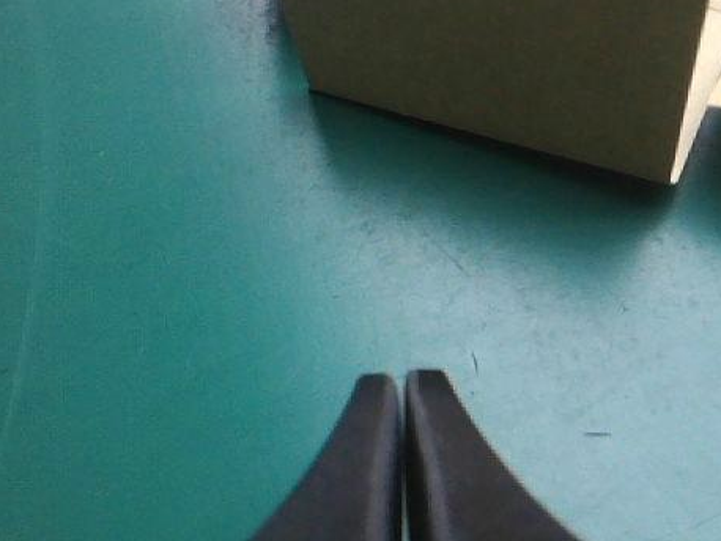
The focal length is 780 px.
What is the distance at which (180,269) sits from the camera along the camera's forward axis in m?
0.342

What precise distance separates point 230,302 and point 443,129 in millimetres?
124

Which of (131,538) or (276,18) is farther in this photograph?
(276,18)

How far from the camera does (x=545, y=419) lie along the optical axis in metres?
0.288

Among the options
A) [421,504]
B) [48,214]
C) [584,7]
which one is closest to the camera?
[421,504]

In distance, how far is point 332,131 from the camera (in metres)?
0.365

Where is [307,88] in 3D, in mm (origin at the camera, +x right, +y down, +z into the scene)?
(-26, -90, 380)

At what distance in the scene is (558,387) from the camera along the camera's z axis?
11.53 inches

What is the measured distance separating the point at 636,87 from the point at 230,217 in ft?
0.591

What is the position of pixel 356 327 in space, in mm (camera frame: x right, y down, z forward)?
(-2, 23, 317)

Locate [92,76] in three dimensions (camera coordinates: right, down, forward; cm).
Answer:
(-13.8, -10.1, 40.5)

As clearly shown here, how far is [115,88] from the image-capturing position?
0.398 m

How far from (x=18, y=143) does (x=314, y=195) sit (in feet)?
0.509

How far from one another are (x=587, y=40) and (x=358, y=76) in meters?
0.115

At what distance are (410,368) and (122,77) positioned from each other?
0.719ft

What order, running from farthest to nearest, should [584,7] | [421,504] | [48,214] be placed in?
[48,214]
[584,7]
[421,504]

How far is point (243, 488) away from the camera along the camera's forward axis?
0.294 metres

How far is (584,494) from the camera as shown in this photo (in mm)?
274

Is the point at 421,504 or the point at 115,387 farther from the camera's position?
the point at 115,387

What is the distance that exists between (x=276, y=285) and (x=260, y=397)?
49 millimetres

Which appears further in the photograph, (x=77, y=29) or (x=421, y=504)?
(x=77, y=29)

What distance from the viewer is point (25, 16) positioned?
434mm

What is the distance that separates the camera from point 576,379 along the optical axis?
29.3 centimetres
